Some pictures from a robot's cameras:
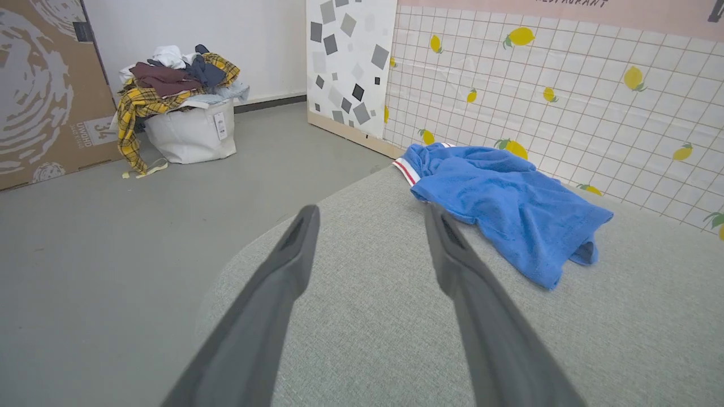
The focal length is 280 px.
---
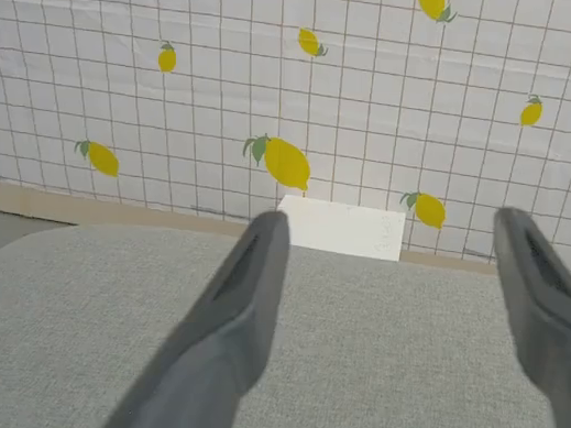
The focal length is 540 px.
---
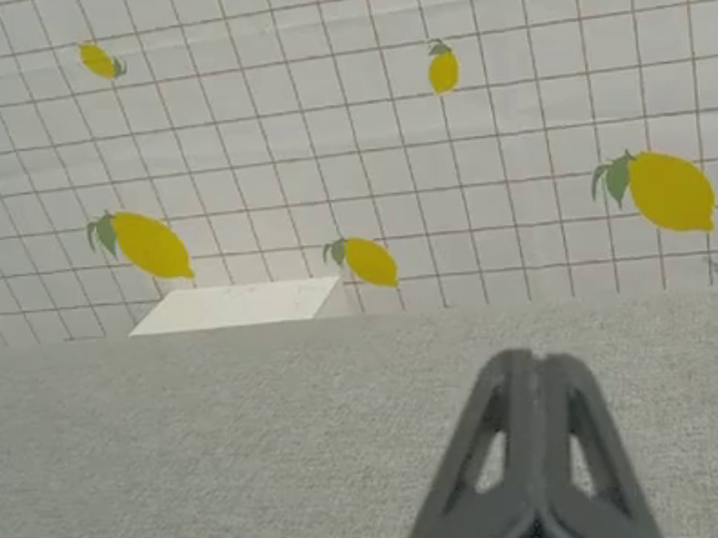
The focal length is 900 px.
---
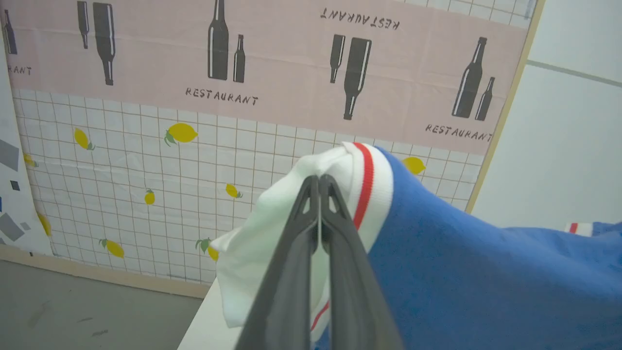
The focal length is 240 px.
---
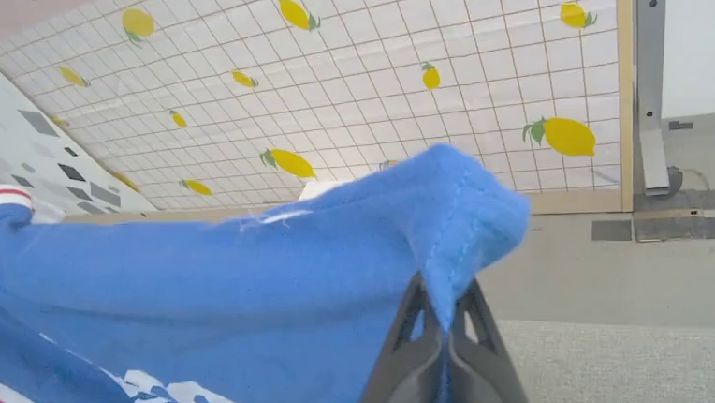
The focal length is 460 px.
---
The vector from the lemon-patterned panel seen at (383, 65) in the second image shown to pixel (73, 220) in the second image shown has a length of 69.5 centimetres.
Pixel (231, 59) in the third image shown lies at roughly 94.9 centimetres from the camera.
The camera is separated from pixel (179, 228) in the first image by 91.7 centimetres.
